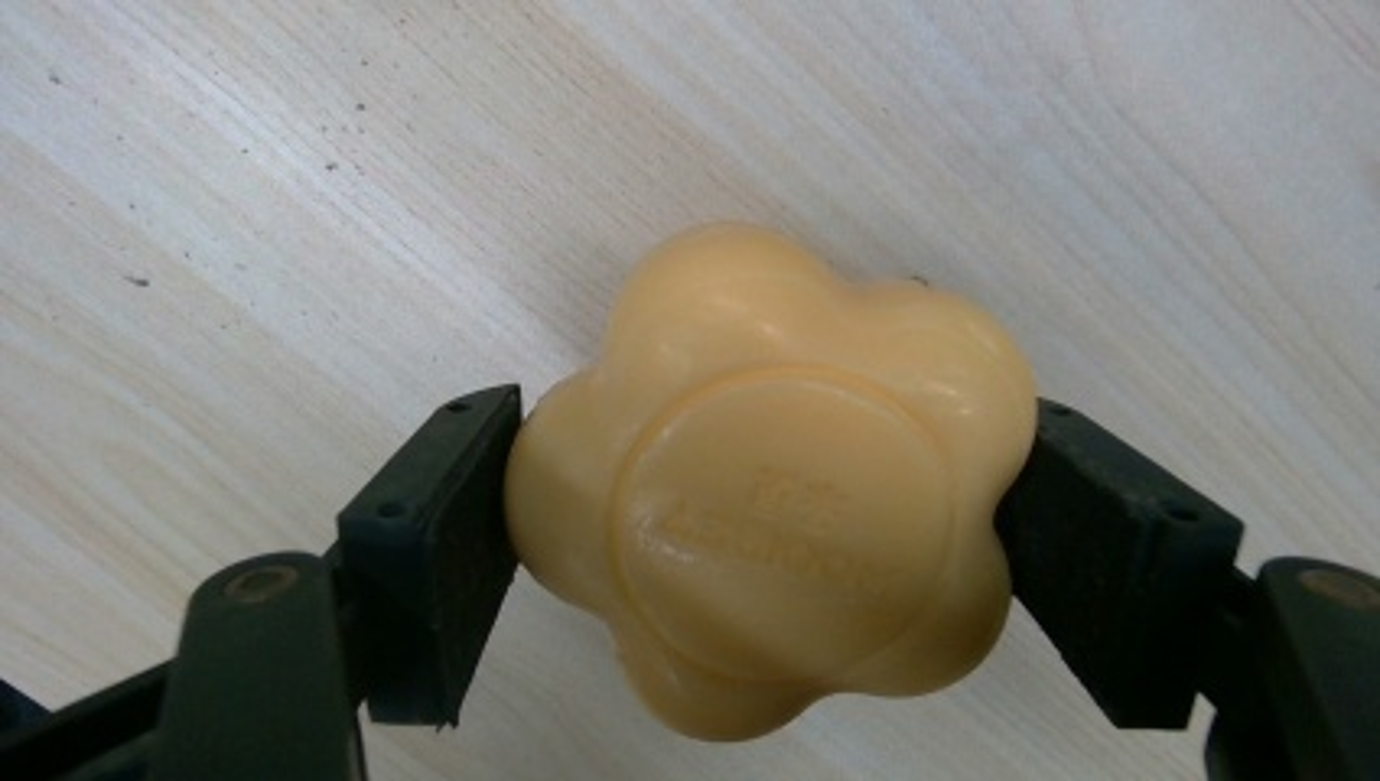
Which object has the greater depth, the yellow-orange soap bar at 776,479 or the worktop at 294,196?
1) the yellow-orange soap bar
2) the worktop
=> 2
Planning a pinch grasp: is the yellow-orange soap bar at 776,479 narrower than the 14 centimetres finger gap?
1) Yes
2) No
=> 1
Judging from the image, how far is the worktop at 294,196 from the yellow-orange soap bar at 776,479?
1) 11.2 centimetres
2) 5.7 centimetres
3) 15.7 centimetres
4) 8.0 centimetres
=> 1
